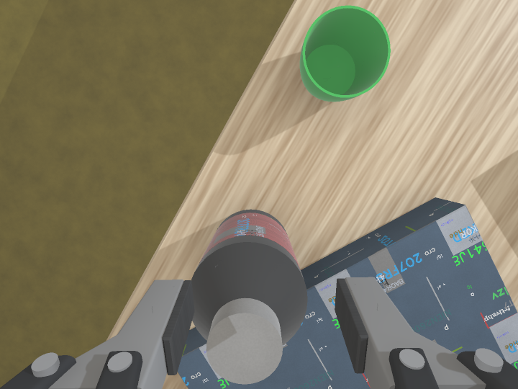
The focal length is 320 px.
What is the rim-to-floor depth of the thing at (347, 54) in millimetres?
Approximately 47 millimetres.

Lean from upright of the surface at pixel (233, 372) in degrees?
Approximately 90°.

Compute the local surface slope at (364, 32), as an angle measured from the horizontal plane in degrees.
Approximately 85°.

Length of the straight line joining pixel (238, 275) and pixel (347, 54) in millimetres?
Approximately 186 millimetres.

